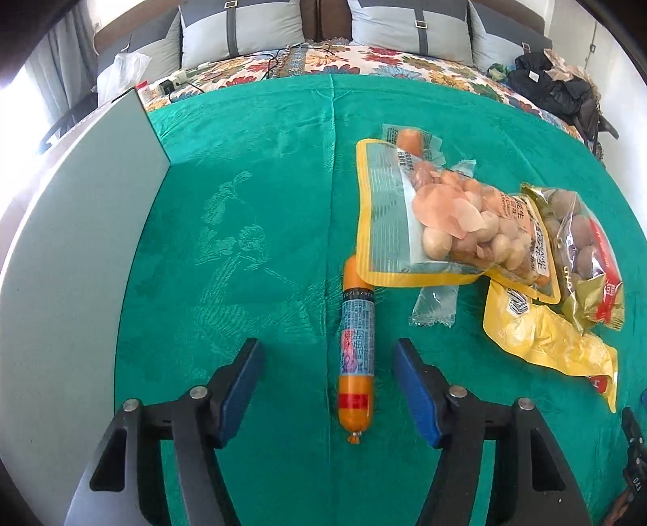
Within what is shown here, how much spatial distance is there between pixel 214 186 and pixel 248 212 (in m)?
0.051

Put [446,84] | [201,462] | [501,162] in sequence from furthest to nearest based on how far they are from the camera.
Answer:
[446,84]
[501,162]
[201,462]

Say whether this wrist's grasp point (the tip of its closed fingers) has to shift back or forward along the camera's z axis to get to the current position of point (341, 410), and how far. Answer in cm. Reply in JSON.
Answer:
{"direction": "back", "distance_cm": 2.7}

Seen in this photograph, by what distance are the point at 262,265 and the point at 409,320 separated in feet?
0.303

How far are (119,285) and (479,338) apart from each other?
0.799 feet

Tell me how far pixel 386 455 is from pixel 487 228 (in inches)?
4.97

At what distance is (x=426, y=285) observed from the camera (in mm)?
108

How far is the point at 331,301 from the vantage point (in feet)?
0.453

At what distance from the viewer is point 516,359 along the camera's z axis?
0.117 meters

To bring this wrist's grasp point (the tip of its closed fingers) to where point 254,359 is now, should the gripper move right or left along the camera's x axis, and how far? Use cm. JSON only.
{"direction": "left", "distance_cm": 3.2}

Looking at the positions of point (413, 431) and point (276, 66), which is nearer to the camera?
point (413, 431)

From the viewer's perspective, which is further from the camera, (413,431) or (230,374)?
(413,431)

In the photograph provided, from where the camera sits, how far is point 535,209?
129mm

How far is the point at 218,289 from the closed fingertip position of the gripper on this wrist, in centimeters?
7.2

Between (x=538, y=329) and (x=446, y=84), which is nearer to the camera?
(x=538, y=329)

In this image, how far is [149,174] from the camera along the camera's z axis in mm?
171

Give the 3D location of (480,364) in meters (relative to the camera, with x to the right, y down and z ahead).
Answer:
(0.089, 0.050, 0.118)

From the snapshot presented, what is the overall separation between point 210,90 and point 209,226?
2.083 ft

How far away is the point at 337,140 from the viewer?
205 mm

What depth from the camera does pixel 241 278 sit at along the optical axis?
0.478ft

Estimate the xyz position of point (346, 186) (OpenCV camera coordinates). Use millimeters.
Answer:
(15, -69, 177)

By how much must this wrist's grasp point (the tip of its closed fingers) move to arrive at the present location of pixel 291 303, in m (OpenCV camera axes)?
(-0.019, -0.021, 0.007)

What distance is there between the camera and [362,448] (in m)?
0.103

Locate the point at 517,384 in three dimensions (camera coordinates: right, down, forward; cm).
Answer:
(11.8, 6.6, 10.9)

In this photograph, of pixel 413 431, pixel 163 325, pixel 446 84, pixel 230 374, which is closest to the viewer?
pixel 230 374

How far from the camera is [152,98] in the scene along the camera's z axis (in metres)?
0.547
